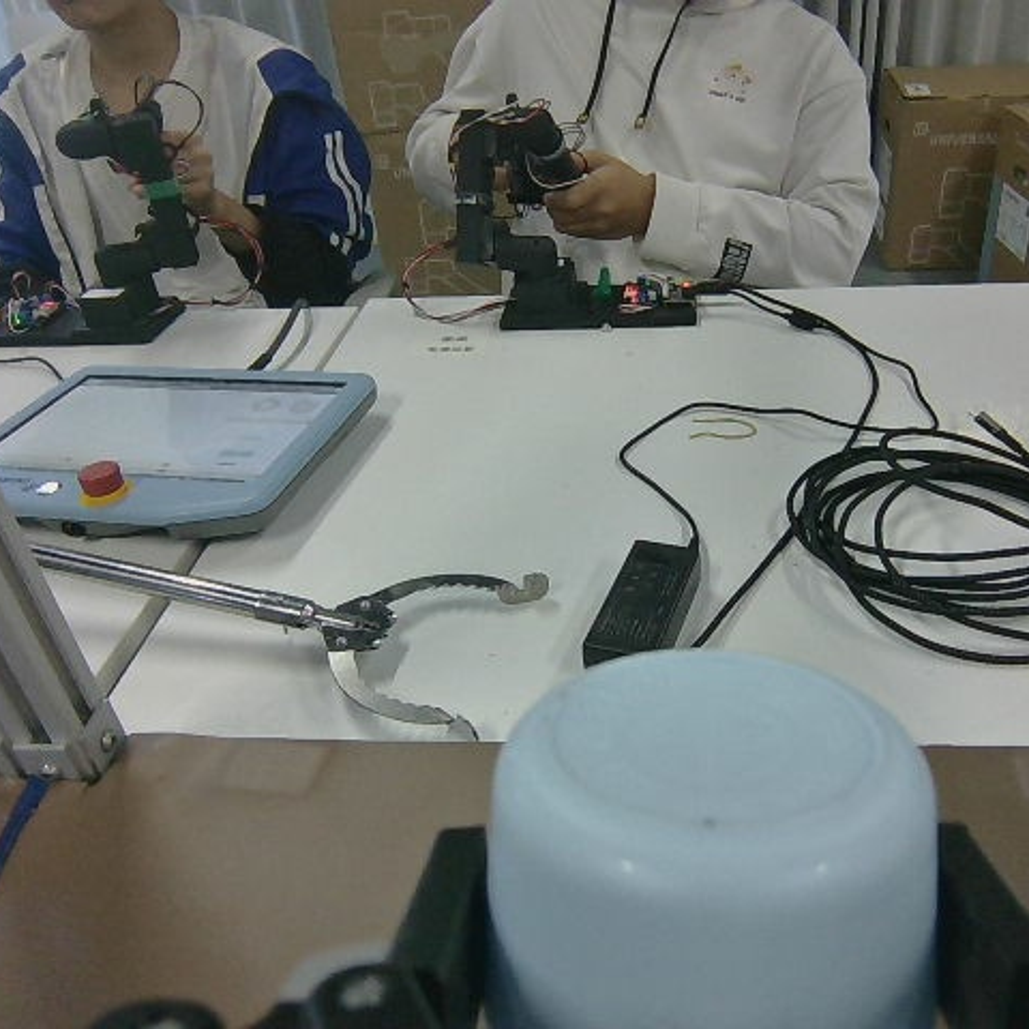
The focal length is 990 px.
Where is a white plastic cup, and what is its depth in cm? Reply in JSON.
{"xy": [714, 824], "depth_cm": 11.6}
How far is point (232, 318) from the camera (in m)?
1.038
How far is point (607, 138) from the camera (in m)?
1.240
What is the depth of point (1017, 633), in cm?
60.3
